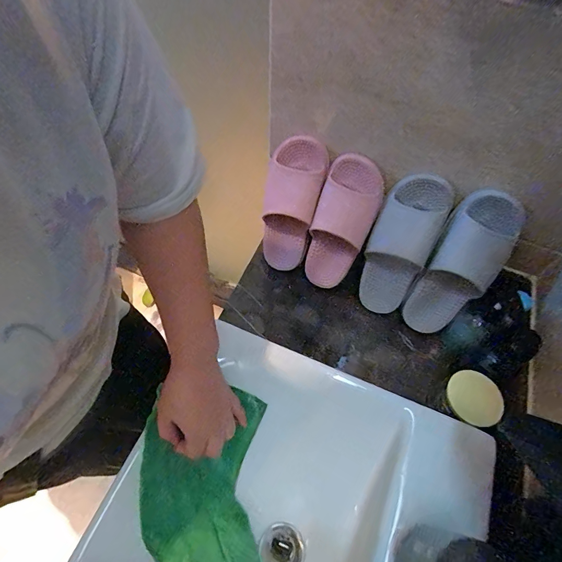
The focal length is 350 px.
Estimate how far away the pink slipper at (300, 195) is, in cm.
63.3
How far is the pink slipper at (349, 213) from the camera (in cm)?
61.4
